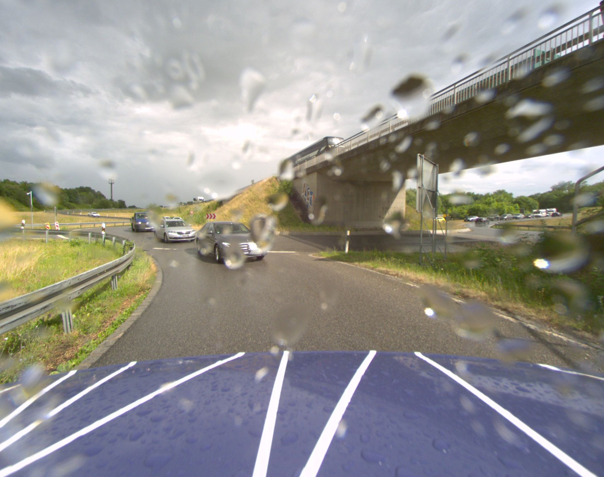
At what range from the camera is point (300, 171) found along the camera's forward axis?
2915cm

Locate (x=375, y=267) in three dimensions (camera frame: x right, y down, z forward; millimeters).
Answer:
(2350, 934, 8526)

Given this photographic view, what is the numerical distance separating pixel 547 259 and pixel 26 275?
14.4m

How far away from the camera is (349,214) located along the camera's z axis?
2741 cm

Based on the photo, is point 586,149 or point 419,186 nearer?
point 419,186

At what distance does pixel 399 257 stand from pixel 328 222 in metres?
15.2

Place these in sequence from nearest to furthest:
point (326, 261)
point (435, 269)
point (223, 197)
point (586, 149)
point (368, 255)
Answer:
point (435, 269) < point (326, 261) < point (368, 255) < point (586, 149) < point (223, 197)

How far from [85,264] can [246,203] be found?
20.2 m

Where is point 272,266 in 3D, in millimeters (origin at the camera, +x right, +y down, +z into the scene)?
(-1087, 971, 9202)

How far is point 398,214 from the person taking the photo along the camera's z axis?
29.8 m

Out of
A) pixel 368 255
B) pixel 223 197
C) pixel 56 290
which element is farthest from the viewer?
pixel 223 197

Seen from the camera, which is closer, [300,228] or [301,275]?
[301,275]

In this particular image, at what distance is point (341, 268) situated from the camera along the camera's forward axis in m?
8.82

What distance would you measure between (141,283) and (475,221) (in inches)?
2602

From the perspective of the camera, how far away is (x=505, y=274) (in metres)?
6.92

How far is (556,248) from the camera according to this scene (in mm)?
7051

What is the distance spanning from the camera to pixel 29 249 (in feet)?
44.0

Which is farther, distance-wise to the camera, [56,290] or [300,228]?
[300,228]

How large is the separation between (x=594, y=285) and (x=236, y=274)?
7.74m

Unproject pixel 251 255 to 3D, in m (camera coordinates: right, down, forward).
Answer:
(-1.83, 0.58, 8.97)

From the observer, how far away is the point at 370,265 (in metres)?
9.37

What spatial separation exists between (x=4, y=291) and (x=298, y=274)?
7.64 m

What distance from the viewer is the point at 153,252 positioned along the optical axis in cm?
1230
